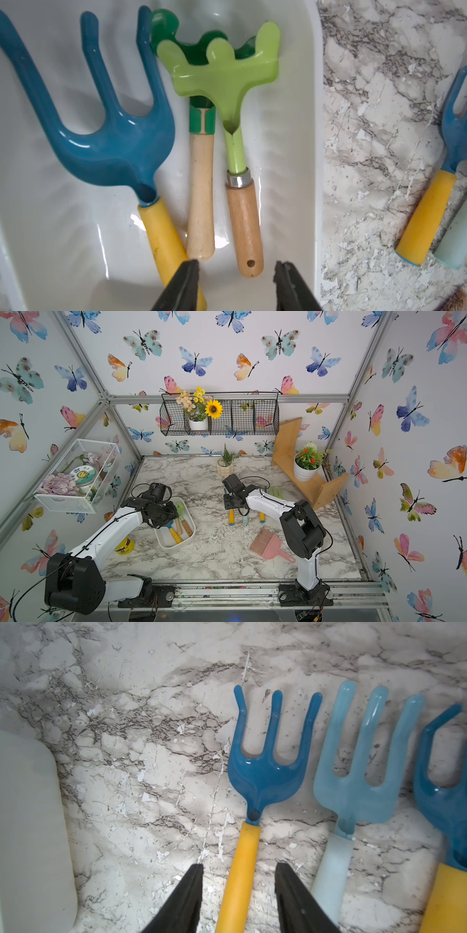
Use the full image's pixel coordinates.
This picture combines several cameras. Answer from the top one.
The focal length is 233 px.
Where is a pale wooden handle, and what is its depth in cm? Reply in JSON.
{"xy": [200, 196], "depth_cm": 17.1}
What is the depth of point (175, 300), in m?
0.072
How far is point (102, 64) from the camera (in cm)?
13.9
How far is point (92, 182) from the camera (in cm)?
14.6
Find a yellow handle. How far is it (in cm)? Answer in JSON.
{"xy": [167, 239], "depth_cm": 16.2}
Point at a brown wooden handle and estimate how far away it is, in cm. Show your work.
Position in the image: (244, 217)
Endpoints: (231, 226), (259, 223)
Span in pixels = √((259 - 231)² + (226 - 223)²) = 28 px
Actual span ≈ 2.2 cm
Depth = focal length × actual span / span in pixels = 233 × 2.2 / 28 = 18.3 cm
